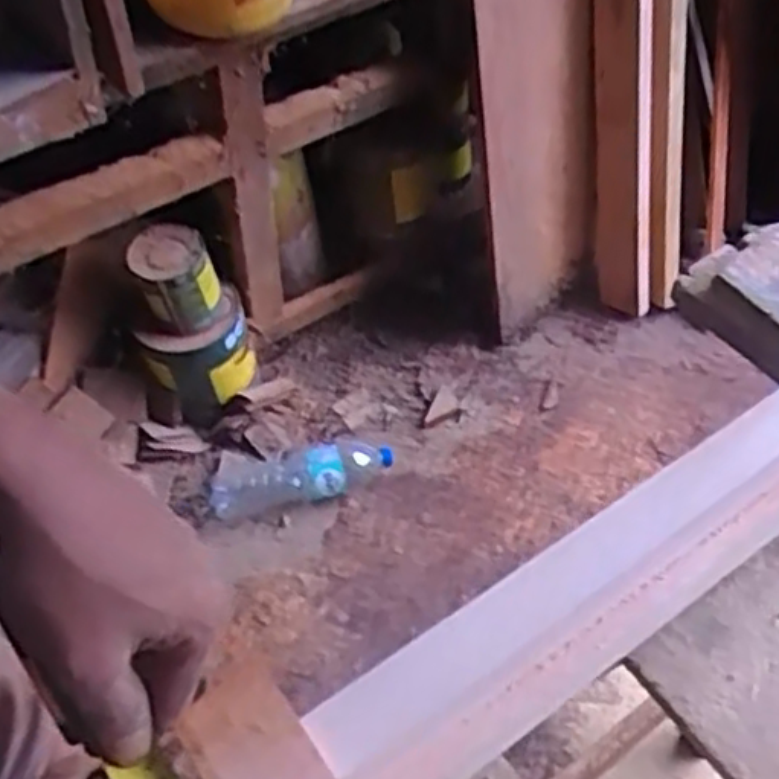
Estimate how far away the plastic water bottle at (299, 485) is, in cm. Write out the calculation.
Edges: (208, 490), (390, 467)
True span ≈ 28.8 cm
Span in pixels = √((390 - 208)² + (490 - 467)²) = 183 px
Focal length ≈ 960 px
Distance = focal length × true span / span in pixels = 960 × 28.8 / 183 = 151.1 cm
